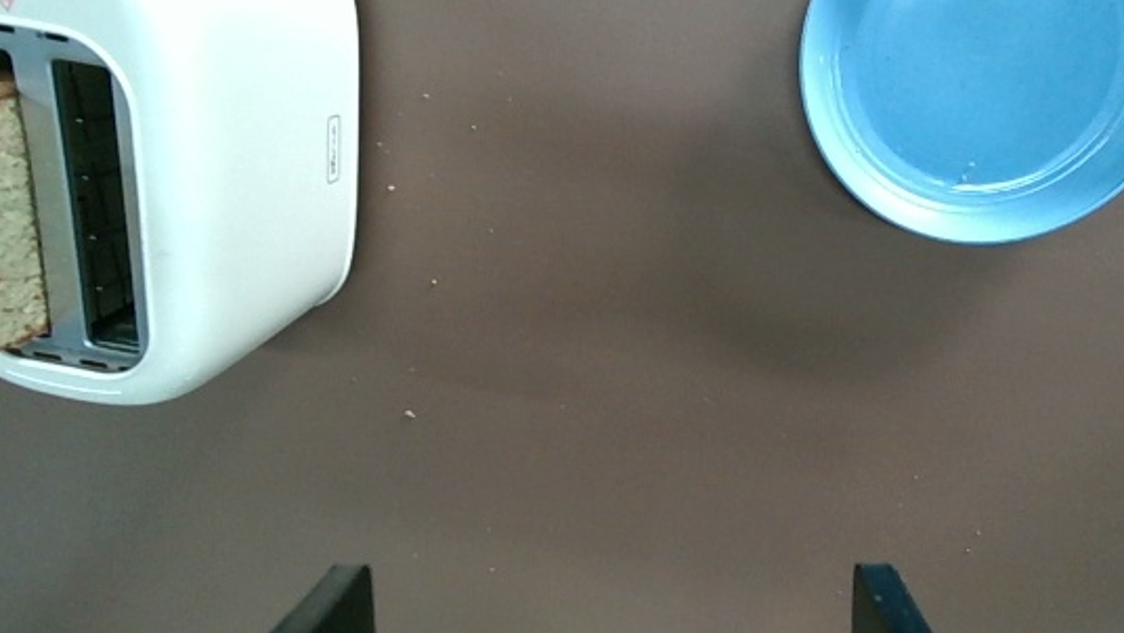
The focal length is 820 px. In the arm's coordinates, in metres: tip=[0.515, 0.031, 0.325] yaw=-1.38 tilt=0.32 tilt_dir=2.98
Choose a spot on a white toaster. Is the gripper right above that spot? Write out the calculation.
White toaster: pixel (173, 26)
Spot straight below the gripper: (713, 166)
Gap right in the picture: about -0.204 m
Gap up in the picture: about 0.093 m
Picture right, in the arm's axes = (cos(yaw), sin(yaw)) = (cos(-1.38), sin(-1.38)) = (0.190, -0.982)
Picture up, in the arm's axes = (-sin(yaw), cos(yaw)) = (0.982, 0.190)
Move = gap right * picture right + gap up * picture up = -0.204 * (0.190, -0.982) + 0.093 * (0.982, 0.190) = (0.053, 0.218) m
Target = tip + move = (0.515, 0.031) + (0.053, 0.218) = (0.568, 0.249) m
Length of the move = sqrt(0.053^2 + 0.218^2) = 0.224 m
Lined up (within 0.02 m)? 0.224 >= 0.02, so no
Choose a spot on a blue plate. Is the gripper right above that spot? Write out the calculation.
Blue plate: pixel (1003, 45)
Spot straight below the gripper: (713, 166)
Gap right in the picture: about 0.154 m
Gap up in the picture: about 0.068 m
Picture right, in the arm's axes = (cos(yaw), sin(yaw)) = (cos(-1.38), sin(-1.38)) = (0.190, -0.982)
Picture up, in the arm's axes = (-sin(yaw), cos(yaw)) = (0.982, 0.190)
Move = gap right * picture right + gap up * picture up = 0.154 * (0.190, -0.982) + 0.068 * (0.982, 0.190) = (0.096, -0.138) m
Target = tip + move = (0.515, 0.031) + (0.096, -0.138) = (0.611, -0.107) m
Length of the move = sqrt(0.096^2 + (-0.138)^2) = 0.168 m
Lined up (within 0.02 m)? 0.168 >= 0.02, so no
